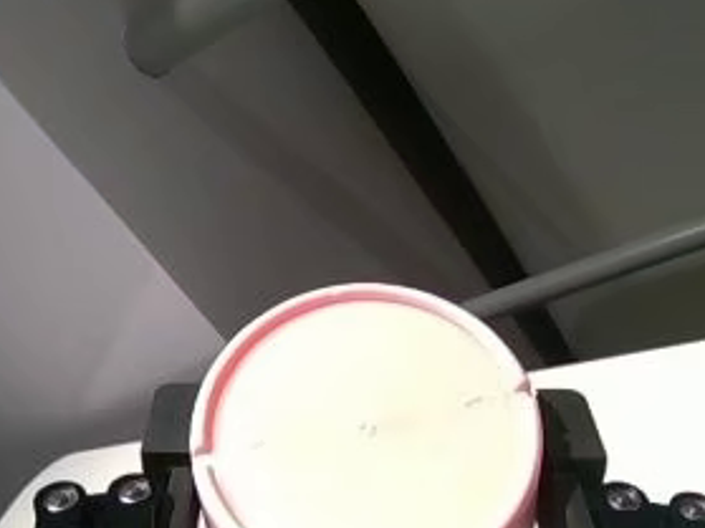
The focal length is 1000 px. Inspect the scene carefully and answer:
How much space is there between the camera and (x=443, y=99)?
3.322ft

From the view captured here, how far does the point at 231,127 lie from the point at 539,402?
70.7 centimetres

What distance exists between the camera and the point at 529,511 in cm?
15.5

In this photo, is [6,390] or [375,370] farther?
[6,390]

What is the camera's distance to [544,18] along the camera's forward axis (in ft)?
3.011

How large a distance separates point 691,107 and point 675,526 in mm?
842

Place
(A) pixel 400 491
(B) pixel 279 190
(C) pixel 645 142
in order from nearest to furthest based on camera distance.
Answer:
1. (A) pixel 400 491
2. (B) pixel 279 190
3. (C) pixel 645 142

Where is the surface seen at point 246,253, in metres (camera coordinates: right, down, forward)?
(-0.087, -0.008, 0.813)

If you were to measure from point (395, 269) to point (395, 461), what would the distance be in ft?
2.756

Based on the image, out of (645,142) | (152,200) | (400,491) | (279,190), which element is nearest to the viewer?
(400,491)

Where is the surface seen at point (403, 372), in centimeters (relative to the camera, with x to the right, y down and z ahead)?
(0.8, 1.8, 16.9)

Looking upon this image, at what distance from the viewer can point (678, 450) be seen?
453mm

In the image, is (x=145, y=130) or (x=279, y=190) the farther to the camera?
(x=279, y=190)

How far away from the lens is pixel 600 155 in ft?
3.247

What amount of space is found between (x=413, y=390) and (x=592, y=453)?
0.031m

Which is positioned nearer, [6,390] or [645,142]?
[6,390]

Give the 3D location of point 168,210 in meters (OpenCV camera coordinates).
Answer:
(-0.140, -0.040, 0.752)

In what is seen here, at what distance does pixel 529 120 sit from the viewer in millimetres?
986

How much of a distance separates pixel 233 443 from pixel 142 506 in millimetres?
18

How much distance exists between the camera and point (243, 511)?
15.1cm

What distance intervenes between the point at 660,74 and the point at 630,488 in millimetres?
823

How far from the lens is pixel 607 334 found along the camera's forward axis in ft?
3.610

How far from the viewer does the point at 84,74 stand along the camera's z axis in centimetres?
72.4
